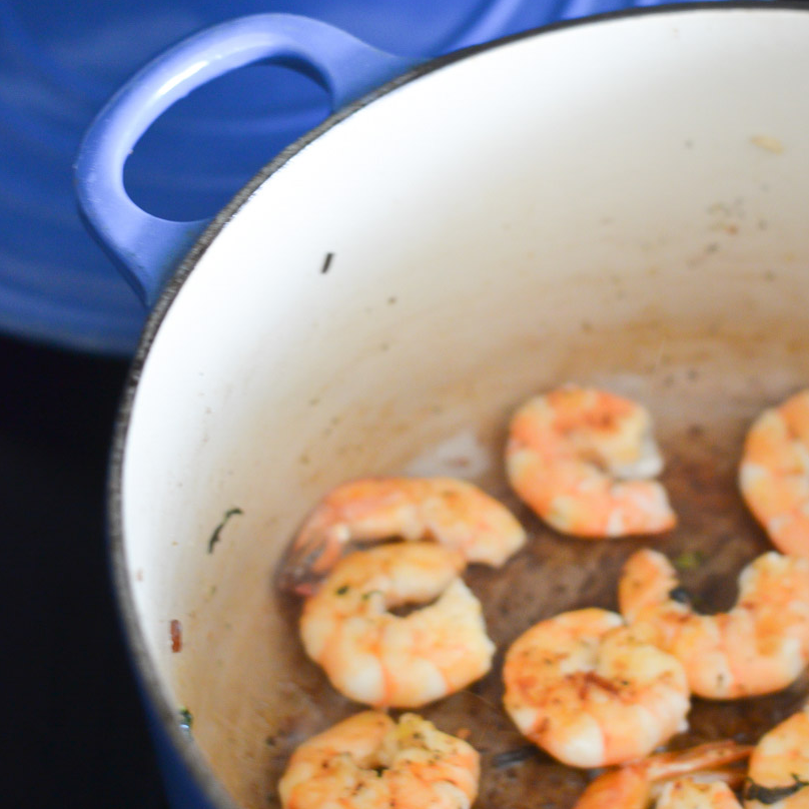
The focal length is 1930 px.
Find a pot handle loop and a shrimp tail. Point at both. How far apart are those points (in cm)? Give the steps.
Pot handle loop: pixel (173, 84), depth ≈ 43.9 cm
Shrimp tail: pixel (702, 762), depth ≈ 47.0 cm
Difference across the image ≈ 20.4 cm
Depth difference = 47.0 - 43.9 = 3.1 cm
Total distance = √(difference across the image² + depth difference²) = √(20.4² + 3.1²) = 20.6 cm
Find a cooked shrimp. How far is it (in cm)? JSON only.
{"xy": [407, 521], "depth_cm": 50.9}
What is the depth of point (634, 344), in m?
0.565
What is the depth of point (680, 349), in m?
0.566
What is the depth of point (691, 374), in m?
0.565
